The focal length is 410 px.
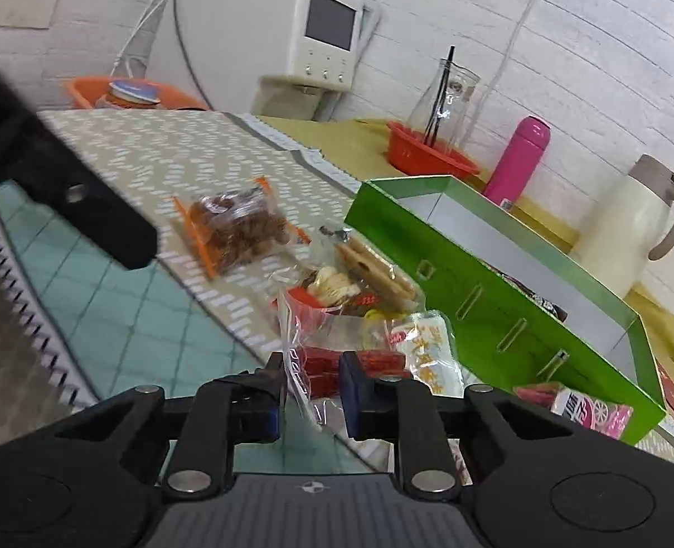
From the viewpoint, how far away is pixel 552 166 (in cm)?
69.4

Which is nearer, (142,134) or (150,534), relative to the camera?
(150,534)

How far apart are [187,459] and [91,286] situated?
0.174 metres

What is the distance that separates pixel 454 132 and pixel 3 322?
0.689 metres

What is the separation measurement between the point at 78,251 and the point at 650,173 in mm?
742

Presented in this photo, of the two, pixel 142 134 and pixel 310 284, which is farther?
pixel 142 134

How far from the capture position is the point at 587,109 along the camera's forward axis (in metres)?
0.629

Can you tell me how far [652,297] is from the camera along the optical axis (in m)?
0.623

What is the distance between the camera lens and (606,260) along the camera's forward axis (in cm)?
57.5

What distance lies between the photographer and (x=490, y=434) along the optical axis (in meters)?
0.071

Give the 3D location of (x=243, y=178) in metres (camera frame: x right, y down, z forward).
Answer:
(-0.090, -0.093, 0.390)

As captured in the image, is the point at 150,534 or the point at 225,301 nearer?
the point at 150,534

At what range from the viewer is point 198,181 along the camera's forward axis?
345 millimetres

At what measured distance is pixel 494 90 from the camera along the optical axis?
2.353 feet

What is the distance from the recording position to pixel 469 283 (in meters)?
0.267

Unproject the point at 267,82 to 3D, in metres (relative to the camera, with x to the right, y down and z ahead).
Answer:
(-0.128, -0.359, 0.717)

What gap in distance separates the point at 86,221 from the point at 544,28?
839mm
